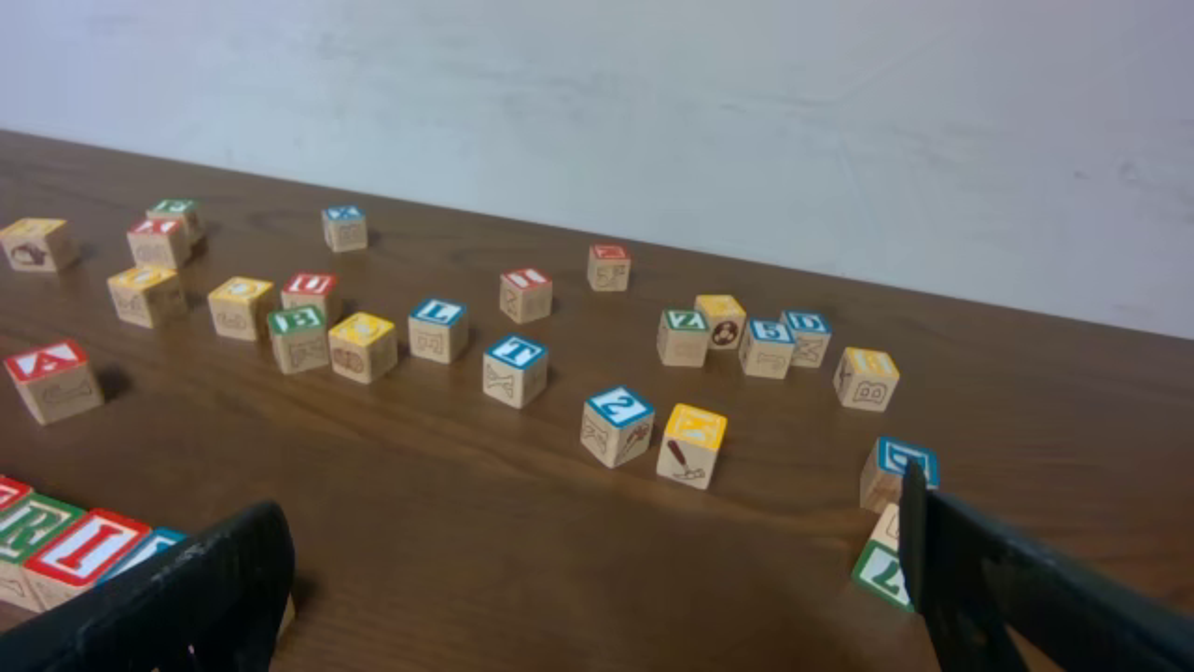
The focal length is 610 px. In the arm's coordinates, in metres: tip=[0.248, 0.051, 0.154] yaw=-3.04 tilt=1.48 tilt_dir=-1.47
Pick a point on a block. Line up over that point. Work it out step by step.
Block: pixel (620, 413)
Spot straight below the gripper: below the picture
Offset right in the picture ≈ 0.024 m
Offset up in the picture ≈ 0.207 m
Picture right, in the arm's axes = (cos(yaw), sin(yaw)) = (cos(-3.04), sin(-3.04)) = (-0.995, -0.101)
Picture up, in the arm's axes = (-sin(yaw), cos(yaw)) = (0.101, -0.995)
Move = offset right × picture right + offset up × picture up = 0.024 × (-0.995, -0.101) + 0.207 × (0.101, -0.995) = (-0.003, -0.208) m
New position = tip + move = (0.248, 0.051) + (-0.003, -0.208) = (0.245, -0.157) m
Distance to move = √((-0.003)² + (-0.208)²) = 0.208 m
Already lined up (within 0.02 m)? 0.208 ≥ 0.02, so no
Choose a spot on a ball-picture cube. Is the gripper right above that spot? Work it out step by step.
Ball-picture cube: pixel (437, 323)
Spot straight below the gripper: below the picture
Offset right in the picture ≈ -0.093 m
Offset up in the picture ≈ 0.279 m
Picture right, in the arm's axes = (cos(yaw), sin(yaw)) = (cos(-3.04), sin(-3.04)) = (-0.995, -0.101)
Picture up, in the arm's axes = (-sin(yaw), cos(yaw)) = (0.101, -0.995)
Move = offset right × picture right + offset up × picture up = -0.093 × (-0.995, -0.101) + 0.279 × (0.101, -0.995) = (0.121, -0.268) m
New position = tip + move = (0.248, 0.051) + (0.121, -0.268) = (0.369, -0.217) m
Distance to move = √(0.121² + (-0.268)²) = 0.294 m
Lined up (within 0.02 m)? 0.294 ≥ 0.02, so no
